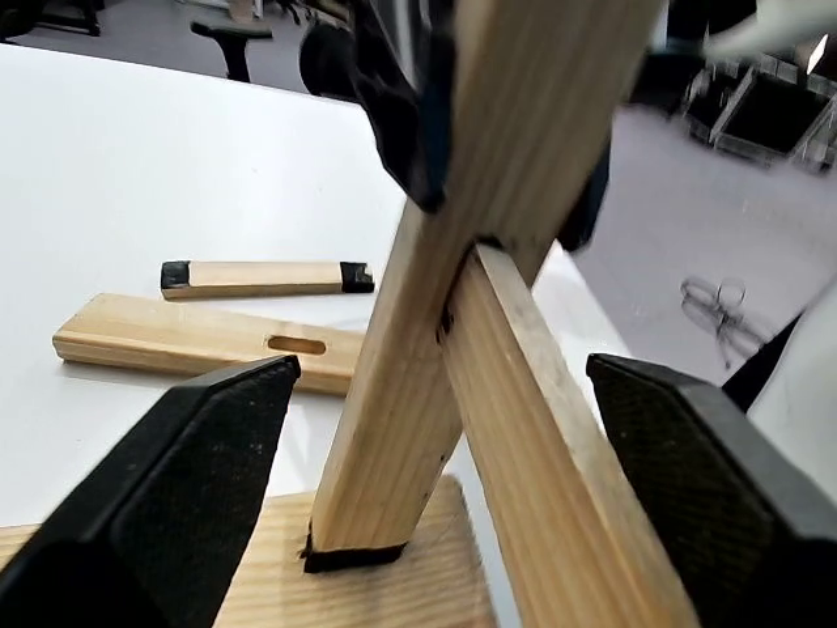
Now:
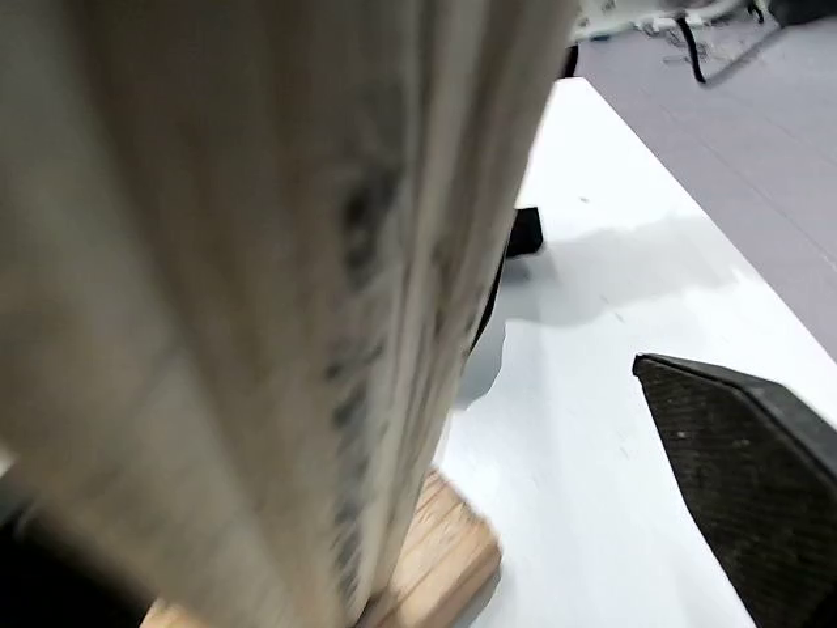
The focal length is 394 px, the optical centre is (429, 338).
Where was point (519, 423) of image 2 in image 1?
hidden
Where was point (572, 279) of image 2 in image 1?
hidden
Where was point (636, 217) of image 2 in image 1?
hidden
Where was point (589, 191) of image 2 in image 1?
hidden
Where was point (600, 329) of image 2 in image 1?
hidden
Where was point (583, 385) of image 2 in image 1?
hidden
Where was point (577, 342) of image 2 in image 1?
hidden
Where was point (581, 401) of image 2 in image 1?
hidden
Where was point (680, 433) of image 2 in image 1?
on the gripper
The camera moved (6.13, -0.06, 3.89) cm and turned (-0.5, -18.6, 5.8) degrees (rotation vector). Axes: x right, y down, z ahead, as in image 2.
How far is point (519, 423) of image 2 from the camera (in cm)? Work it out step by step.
Same point in image 1: hidden, so can't triangulate
Estimated depth ≈ 18.0 cm
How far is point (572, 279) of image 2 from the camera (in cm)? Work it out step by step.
Same point in image 1: hidden, so can't triangulate
Estimated depth ≈ 25.2 cm
